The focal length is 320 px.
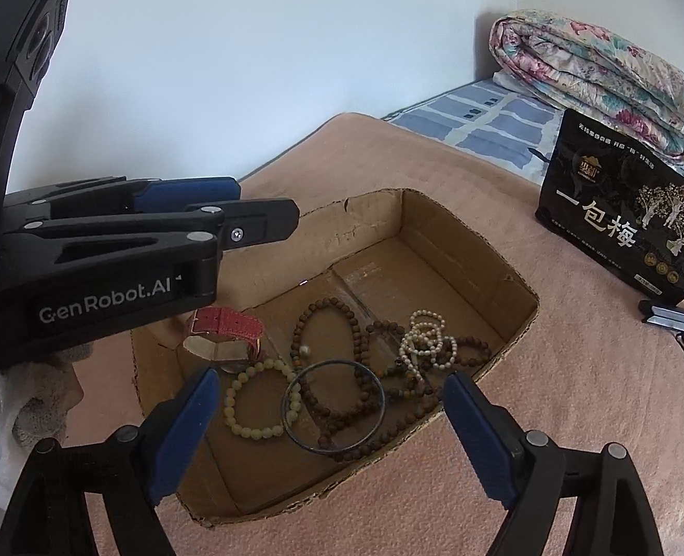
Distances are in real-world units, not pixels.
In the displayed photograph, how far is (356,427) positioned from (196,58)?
16.00 inches

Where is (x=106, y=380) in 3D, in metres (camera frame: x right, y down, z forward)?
(-0.220, 0.096, 0.227)

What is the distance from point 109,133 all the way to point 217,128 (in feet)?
0.466

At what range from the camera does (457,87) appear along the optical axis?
76.8 centimetres

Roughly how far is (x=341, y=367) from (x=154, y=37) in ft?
1.253

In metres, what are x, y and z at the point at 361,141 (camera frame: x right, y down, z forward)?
(0.031, -0.207, 0.454)

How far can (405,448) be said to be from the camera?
0.637 feet

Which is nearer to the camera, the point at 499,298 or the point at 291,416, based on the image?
the point at 291,416

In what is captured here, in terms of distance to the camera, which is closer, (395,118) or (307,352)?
(307,352)

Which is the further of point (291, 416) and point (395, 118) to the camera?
point (395, 118)

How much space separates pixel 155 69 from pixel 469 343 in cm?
41.2

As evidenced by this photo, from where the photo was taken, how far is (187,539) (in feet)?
0.485

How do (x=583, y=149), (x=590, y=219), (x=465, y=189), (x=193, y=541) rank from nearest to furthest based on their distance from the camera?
(x=193, y=541)
(x=583, y=149)
(x=590, y=219)
(x=465, y=189)

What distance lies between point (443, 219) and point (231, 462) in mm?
251

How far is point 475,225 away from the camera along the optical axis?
1.105 ft

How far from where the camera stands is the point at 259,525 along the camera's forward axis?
6.34 inches

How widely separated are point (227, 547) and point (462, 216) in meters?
0.387

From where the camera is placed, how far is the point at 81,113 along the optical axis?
0.211 m

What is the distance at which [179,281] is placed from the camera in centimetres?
6.6

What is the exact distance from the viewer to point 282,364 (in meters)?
0.228

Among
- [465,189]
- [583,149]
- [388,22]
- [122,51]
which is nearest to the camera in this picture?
[122,51]

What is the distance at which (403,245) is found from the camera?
310mm

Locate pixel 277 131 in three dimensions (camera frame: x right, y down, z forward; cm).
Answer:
(-9.3, -21.7, 43.0)
